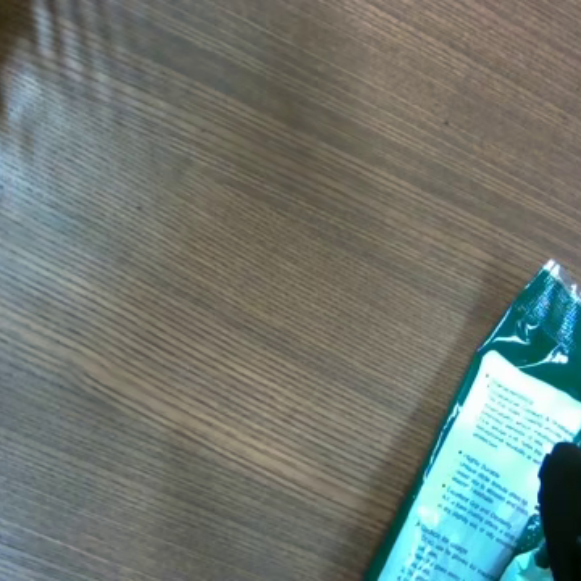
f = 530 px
Tell me the along-axis distance from the gripper's tips to the packet at (573, 380). Measure in centimetres. A rough figure will do.
12 centimetres
How far to the left or right of where the gripper is pointing is the packet at (573, 380)? Measure in centimetres. A rough figure will do.
13 centimetres to the right
